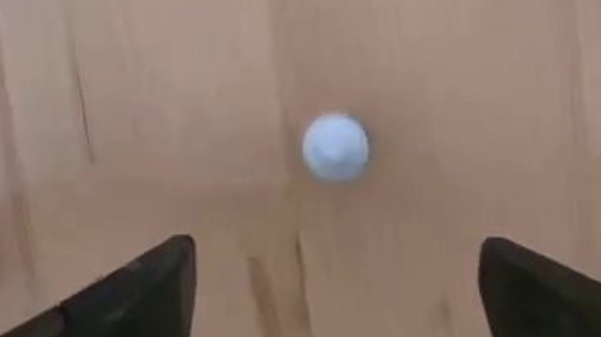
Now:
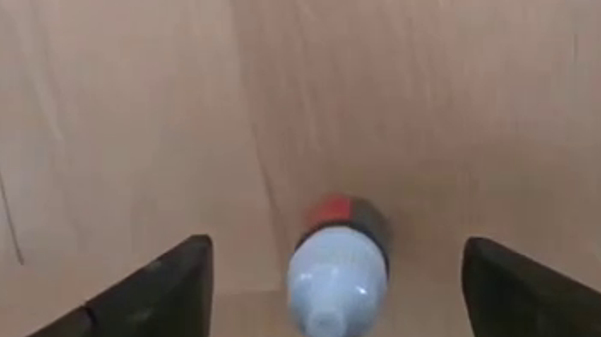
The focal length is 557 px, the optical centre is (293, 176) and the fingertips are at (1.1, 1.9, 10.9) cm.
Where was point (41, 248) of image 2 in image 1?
[109, 153]
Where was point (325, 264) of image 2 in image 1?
[330, 130]
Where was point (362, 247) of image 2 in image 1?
[353, 125]
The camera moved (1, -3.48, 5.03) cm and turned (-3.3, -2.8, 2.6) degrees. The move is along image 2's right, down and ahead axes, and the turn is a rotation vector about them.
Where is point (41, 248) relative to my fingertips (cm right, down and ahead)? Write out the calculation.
Same point in image 1: (109, 153)
Lens distortion: small
With the camera's turn undone = (109, 153) rotated by (3.3, 2.8, -2.6) degrees = (137, 129)
Parallax in y = 129 - 248 = -119 px
Pixels from centre = 129 - 176 = -47 px
Depth = (focal length * move down - pixels from centre * move ahead) / parallax = (557 * (-3.48) - (-47) * 5.03) / (-119) = (-1938.36 - (-236.41)) / (-119) = -1701.95 / (-119) = 14.3 cm
Right of the camera = (x - centre x) * depth / focal length = (41 - 293) * 14.3 / 557 = -6.5 cm
Down from the camera = (y - centre y) * depth / focal length = (248 - 176) * 14.3 / 557 = 1.8 cm
From the fingertips = (right, down, depth) - fingertips = (-6.5, 1.8, 14.3) - (1.1, 1.9, 10.9) = (-7.6, -0.1, 3.4) cm
Between the fingers? no
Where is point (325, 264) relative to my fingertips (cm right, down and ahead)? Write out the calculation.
Same point in image 1: (330, 130)
Lens distortion: small
With the camera's turn undone = (330, 130) rotated by (3.3, 2.8, -2.6) degrees = (355, 95)
Parallax in y = 95 - 264 = -169 px
Pixels from centre = 95 - 176 = -81 px
Depth = (focal length * move down - pixels from centre * move ahead) / parallax = (557 * (-3.48) - (-81) * 5.03) / (-169) = (-1938.36 - (-407.43)) / (-169) = -1530.93 / (-169) = 9.1 cm
Right of the camera = (x - centre x) * depth / focal length = (325 - 293) * 9.1 / 557 = 0.5 cm
Down from the camera = (y - centre y) * depth / focal length = (264 - 176) * 9.1 / 557 = 1.4 cm
From the fingertips = (right, down, depth) - fingertips = (0.5, 1.4, 9.1) - (1.1, 1.9, 10.9) = (-0.6, -0.5, -1.8) cm
Between the fingers? maybe
